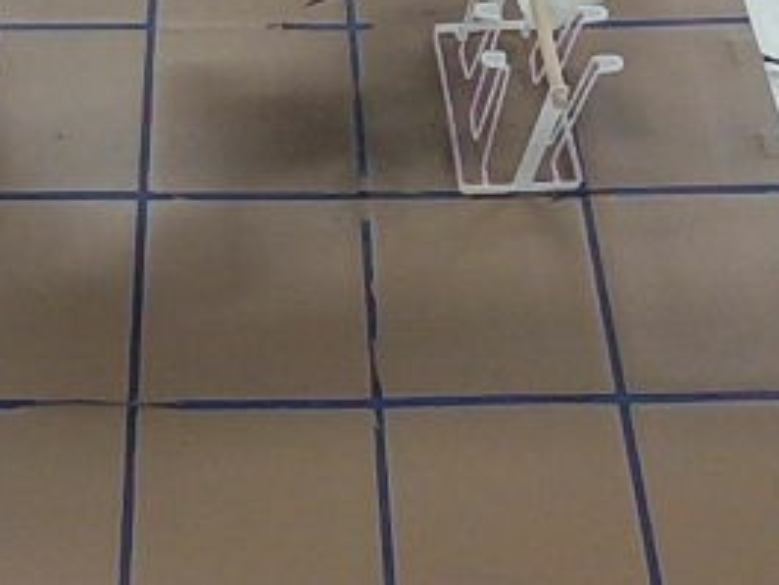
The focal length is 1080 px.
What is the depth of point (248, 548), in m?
0.99
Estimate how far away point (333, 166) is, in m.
1.20
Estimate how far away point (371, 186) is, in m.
1.18
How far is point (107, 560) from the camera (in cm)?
98.5
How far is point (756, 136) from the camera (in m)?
1.21
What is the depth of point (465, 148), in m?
1.20
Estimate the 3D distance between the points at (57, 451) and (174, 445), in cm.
11.3
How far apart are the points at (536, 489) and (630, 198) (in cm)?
35.0
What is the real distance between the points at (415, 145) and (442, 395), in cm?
29.9
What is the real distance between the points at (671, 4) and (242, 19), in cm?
51.7
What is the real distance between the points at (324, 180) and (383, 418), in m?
0.28
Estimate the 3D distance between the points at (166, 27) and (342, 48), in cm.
21.2
